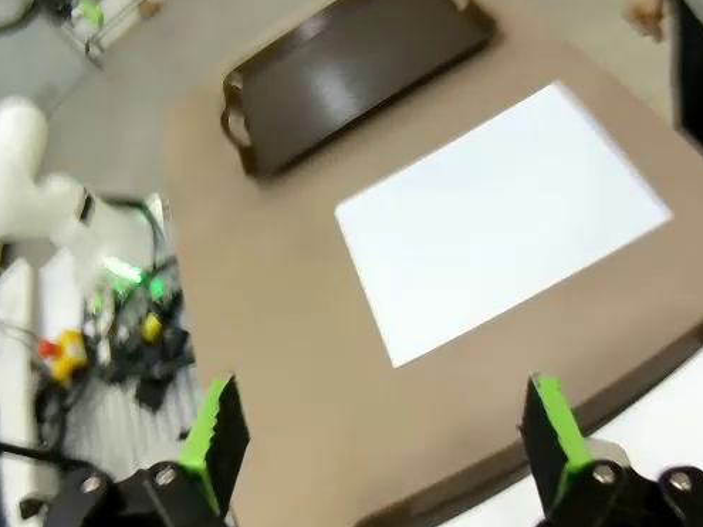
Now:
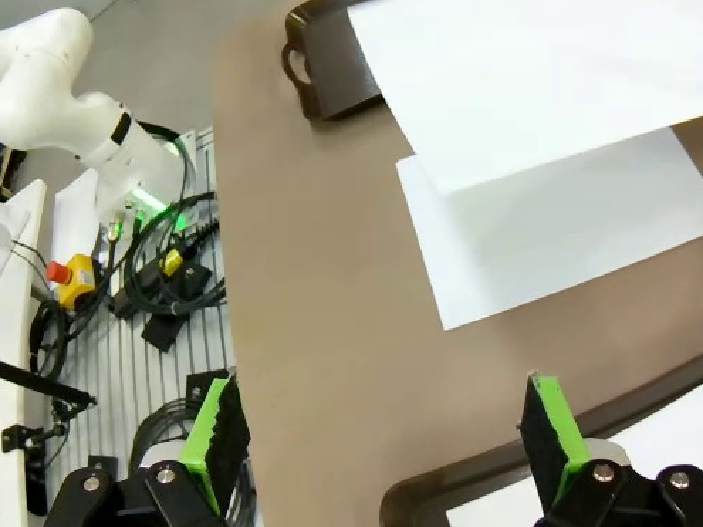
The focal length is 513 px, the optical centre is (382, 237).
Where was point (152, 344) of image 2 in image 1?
[144, 405]
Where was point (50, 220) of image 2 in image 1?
[38, 298]
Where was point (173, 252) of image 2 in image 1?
[151, 317]
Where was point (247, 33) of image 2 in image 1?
[193, 97]
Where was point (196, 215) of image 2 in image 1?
[170, 279]
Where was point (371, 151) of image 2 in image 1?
[311, 200]
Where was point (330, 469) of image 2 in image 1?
[304, 511]
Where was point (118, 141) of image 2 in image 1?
[83, 220]
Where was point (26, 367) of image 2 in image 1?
[33, 438]
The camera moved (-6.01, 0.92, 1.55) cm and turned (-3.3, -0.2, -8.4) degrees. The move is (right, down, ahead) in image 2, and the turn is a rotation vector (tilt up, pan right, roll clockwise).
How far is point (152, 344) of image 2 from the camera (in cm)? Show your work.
In image 1: (144, 405)
Lens distortion: too large to triangulate
Depth: about 74.1 cm
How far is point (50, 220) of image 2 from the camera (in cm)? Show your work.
In image 1: (38, 298)
Lens distortion: too large to triangulate
Depth: about 103.3 cm
